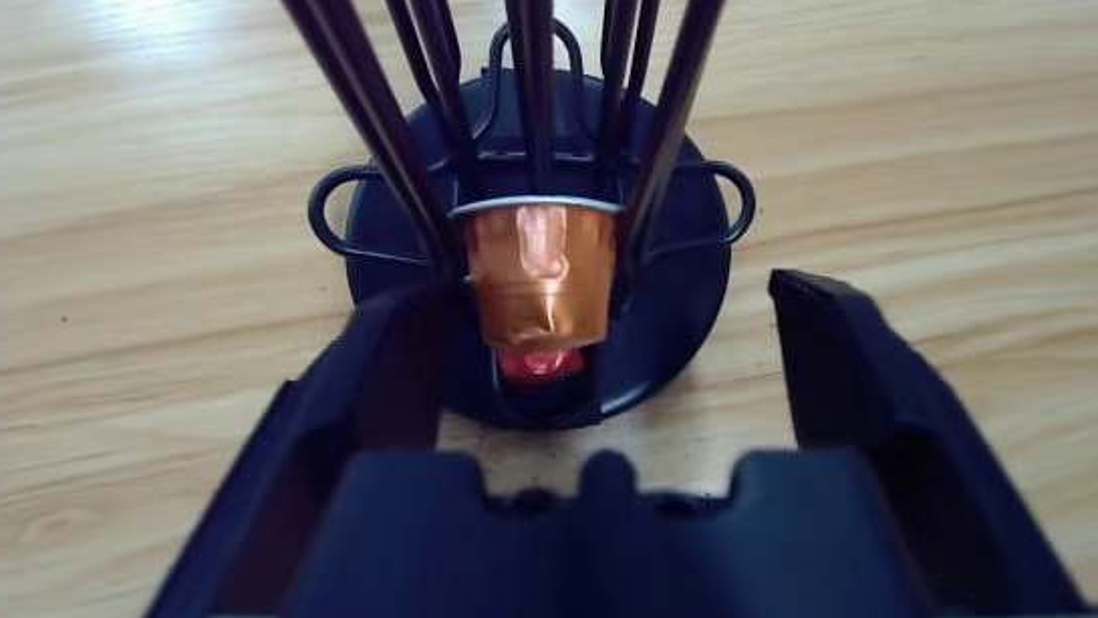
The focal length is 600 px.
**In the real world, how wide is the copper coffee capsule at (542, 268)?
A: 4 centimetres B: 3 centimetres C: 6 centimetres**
B

